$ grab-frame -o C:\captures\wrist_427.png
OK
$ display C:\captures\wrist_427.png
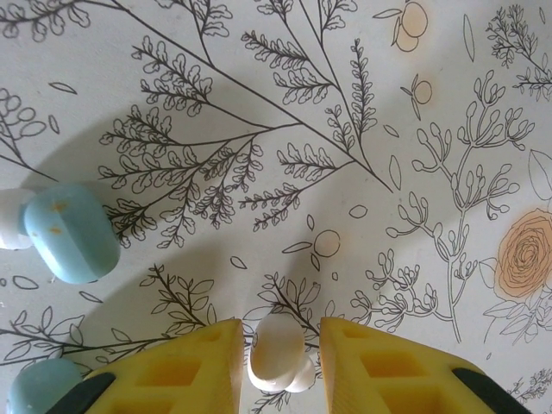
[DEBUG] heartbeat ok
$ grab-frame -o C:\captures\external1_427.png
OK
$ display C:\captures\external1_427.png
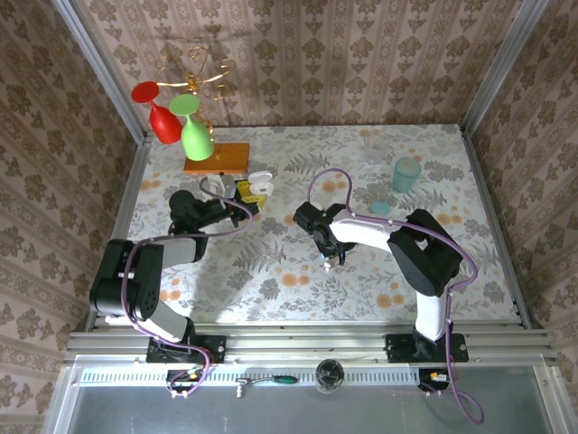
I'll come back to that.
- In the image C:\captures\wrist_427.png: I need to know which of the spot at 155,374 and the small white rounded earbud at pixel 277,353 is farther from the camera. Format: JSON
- {"value": "small white rounded earbud at pixel 277,353"}
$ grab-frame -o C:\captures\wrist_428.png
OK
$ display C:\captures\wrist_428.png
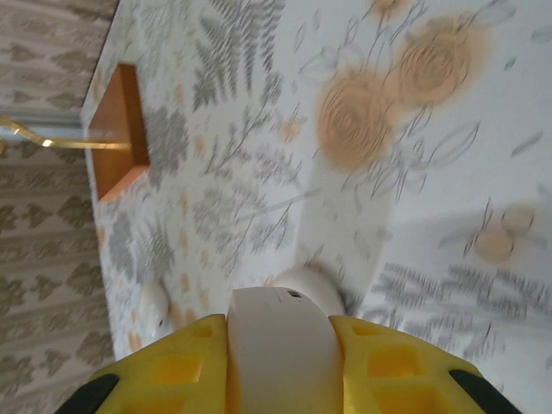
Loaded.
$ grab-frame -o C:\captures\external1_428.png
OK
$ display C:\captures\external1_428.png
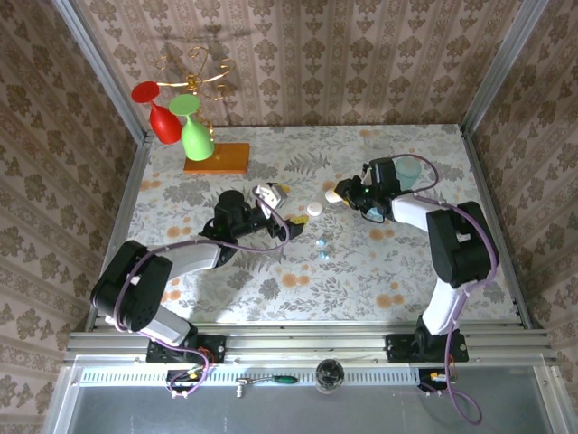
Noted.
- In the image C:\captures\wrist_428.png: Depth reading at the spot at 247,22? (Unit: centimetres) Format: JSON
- {"value_cm": 20.9}
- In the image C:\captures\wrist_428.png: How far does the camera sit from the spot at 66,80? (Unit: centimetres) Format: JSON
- {"value_cm": 57.9}
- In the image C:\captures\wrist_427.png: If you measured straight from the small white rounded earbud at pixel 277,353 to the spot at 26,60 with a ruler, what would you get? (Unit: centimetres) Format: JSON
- {"value_cm": 9.1}
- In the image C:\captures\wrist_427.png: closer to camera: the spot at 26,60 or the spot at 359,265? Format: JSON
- {"value": "spot at 26,60"}
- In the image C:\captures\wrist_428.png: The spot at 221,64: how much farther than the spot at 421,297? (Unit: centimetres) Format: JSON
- {"value_cm": 10.2}
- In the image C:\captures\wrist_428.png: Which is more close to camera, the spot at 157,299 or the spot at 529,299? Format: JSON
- {"value": "spot at 529,299"}
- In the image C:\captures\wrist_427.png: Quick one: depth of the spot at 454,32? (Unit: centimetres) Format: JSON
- {"value_cm": 10.2}
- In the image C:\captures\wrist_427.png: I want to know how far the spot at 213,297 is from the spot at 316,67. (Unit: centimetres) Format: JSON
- {"value_cm": 6.8}
